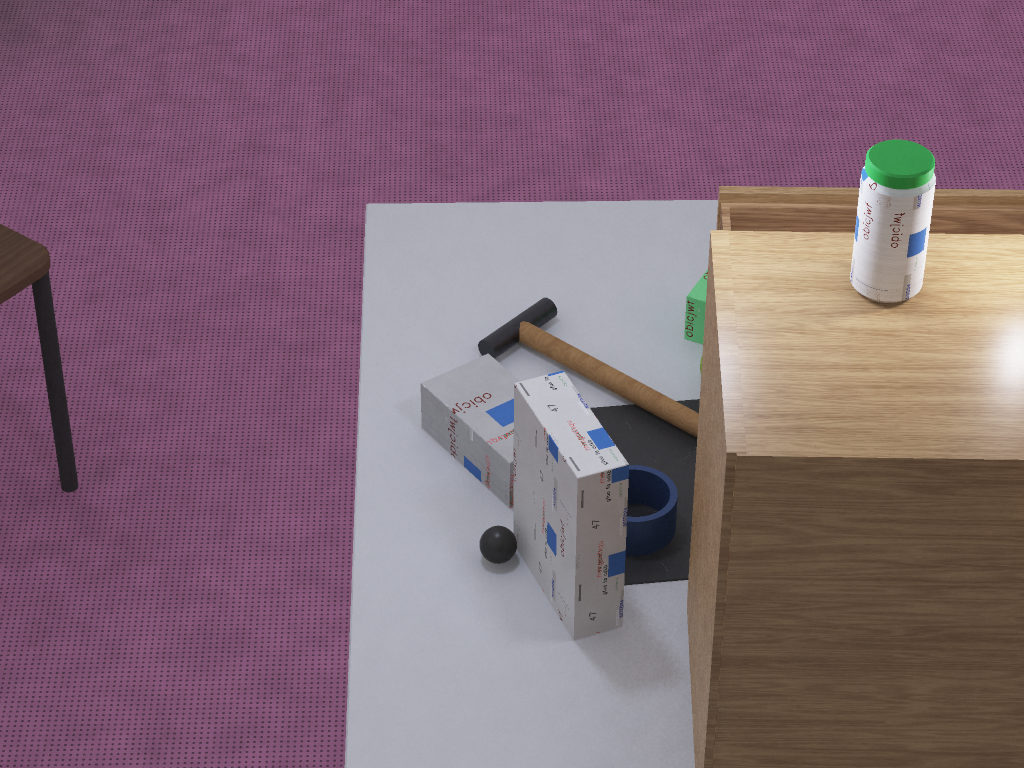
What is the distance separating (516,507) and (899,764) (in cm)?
53.8

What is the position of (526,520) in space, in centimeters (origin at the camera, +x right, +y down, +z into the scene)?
(1.5, 14.2, 261.5)

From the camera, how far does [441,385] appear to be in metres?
2.783

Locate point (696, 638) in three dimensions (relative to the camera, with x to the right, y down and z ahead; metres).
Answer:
(0.178, 0.246, 2.433)

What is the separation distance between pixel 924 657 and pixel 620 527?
1.304 feet

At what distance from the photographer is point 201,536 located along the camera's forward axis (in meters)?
3.980

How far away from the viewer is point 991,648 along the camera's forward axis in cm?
219.2

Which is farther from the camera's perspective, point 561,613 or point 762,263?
point 561,613

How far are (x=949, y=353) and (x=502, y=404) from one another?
2.321 ft

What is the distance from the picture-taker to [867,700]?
2.235 m

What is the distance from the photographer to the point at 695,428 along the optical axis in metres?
2.795

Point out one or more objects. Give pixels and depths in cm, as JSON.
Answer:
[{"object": "hammer", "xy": [584, 364], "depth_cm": 287.8}, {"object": "ball", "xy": [498, 544], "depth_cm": 262.8}]

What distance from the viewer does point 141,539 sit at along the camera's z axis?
3974mm

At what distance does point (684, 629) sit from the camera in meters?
2.578

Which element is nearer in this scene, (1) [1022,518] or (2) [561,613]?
(1) [1022,518]

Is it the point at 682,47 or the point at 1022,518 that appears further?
the point at 682,47

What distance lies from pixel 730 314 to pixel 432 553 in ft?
1.920

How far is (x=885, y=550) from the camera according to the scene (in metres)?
2.123
